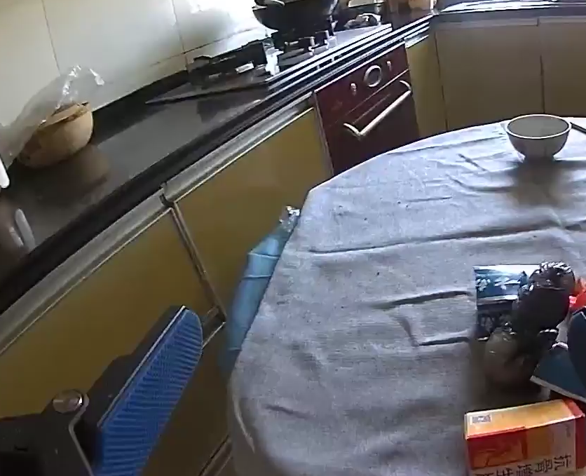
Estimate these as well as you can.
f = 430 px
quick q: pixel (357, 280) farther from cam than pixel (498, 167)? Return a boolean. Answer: False
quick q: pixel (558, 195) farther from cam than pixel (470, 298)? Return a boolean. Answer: True
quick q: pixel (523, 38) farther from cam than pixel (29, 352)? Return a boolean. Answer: True
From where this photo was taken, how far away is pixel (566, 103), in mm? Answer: 1372
